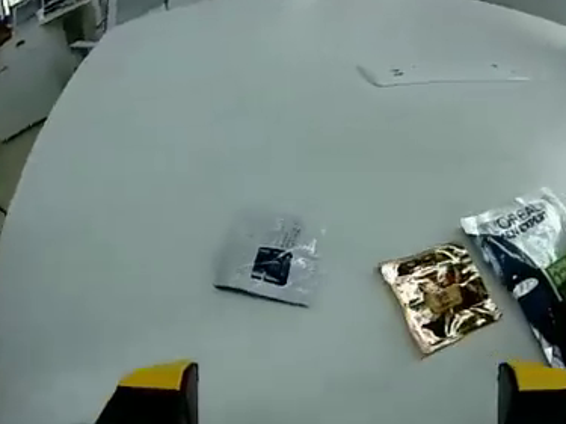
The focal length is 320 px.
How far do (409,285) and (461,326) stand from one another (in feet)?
0.134

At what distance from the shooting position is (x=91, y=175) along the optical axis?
0.895 feet

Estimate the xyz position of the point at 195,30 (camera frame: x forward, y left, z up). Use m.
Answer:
(0.508, 0.177, 0.328)

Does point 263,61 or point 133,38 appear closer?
point 263,61

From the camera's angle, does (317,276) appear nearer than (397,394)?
No

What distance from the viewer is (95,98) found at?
1.250 feet

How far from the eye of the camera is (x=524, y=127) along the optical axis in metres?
0.279

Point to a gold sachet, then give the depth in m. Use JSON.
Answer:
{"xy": [439, 296], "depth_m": 0.171}

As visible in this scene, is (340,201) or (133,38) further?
(133,38)

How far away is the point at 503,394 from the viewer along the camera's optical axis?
7.2 centimetres

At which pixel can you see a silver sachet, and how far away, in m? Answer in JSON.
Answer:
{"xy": [269, 258], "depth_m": 0.199}

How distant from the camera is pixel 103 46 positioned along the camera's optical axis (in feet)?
1.830

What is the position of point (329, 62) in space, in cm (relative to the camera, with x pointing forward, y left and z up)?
(37.3, -5.2, 19.1)

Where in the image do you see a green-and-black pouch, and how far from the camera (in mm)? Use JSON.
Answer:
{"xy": [559, 284], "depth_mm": 157}

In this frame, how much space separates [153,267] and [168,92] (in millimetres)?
241

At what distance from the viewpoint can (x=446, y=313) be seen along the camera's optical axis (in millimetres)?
164

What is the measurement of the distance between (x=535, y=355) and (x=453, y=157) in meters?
0.180

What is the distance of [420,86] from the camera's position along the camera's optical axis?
0.329 metres

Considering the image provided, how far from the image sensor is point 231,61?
395mm

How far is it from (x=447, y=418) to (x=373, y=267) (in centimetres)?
10.2
